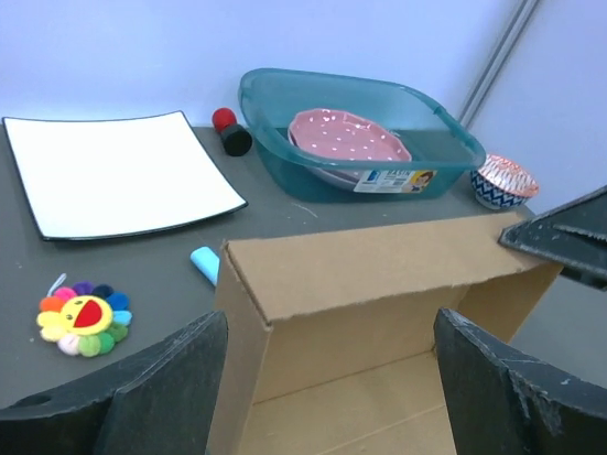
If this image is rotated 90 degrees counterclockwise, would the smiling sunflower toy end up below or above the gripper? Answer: Below.
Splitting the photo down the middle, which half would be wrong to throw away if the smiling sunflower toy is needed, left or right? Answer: Left.
